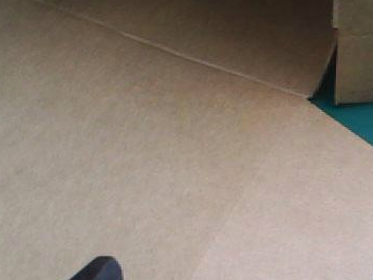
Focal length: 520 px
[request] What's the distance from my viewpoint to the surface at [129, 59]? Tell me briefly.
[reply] Close to 14.4 inches.
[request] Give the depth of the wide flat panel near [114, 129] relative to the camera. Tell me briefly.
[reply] 13.0 inches or so.
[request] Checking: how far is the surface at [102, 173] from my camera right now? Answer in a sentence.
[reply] The surface at [102, 173] sits about 12.3 inches away.
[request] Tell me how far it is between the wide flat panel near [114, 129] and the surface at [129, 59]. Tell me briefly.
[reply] 2.3 inches or so.
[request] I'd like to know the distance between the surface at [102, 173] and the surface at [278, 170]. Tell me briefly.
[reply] About 4.1 inches, straight-line.
